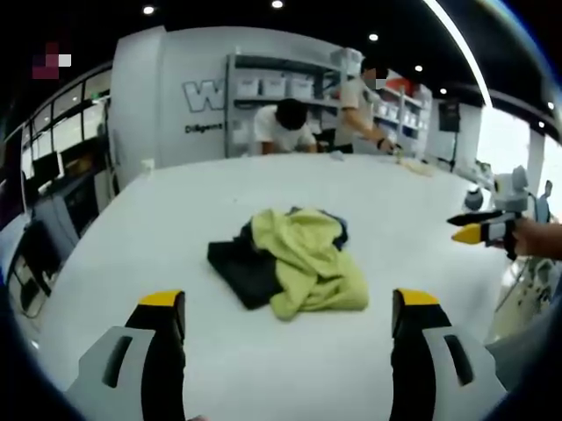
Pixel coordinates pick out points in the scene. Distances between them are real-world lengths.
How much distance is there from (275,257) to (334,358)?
0.557 feet

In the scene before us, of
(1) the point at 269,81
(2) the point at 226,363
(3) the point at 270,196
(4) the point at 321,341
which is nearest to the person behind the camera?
(2) the point at 226,363

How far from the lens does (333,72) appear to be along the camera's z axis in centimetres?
215.7

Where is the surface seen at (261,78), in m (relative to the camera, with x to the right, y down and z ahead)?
(-0.283, -1.564, 1.802)

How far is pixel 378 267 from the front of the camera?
280mm

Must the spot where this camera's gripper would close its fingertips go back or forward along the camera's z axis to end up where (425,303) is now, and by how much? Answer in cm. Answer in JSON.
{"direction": "back", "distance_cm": 5.5}

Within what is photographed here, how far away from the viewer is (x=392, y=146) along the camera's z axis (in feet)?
3.688

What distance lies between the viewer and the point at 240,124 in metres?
2.038

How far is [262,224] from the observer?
326 millimetres

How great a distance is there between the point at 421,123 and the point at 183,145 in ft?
16.058

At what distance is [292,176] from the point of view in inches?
28.03

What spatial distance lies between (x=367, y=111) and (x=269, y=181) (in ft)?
4.122

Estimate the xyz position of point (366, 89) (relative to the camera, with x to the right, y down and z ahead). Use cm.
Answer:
(69.7, -104.0, 124.1)

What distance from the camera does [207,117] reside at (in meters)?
2.212

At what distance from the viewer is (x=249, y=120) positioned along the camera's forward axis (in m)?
2.441

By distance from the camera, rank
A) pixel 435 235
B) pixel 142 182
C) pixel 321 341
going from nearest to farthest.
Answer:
1. pixel 321 341
2. pixel 435 235
3. pixel 142 182

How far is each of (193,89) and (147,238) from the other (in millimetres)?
2540

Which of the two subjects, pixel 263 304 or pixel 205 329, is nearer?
pixel 205 329

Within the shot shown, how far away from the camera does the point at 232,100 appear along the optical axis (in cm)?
172.1

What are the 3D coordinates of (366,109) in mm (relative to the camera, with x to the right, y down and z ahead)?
(694, -864, 1317)

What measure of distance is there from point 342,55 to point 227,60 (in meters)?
1.659

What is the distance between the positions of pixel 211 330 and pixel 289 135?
4.403ft

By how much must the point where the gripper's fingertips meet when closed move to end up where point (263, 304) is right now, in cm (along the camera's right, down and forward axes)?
(-2.5, 7.3, 9.7)

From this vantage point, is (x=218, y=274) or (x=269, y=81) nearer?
(x=218, y=274)

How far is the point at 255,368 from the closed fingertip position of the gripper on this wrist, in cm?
11.9

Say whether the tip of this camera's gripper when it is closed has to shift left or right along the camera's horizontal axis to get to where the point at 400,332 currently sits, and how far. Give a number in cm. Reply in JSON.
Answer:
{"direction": "right", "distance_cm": 5.7}
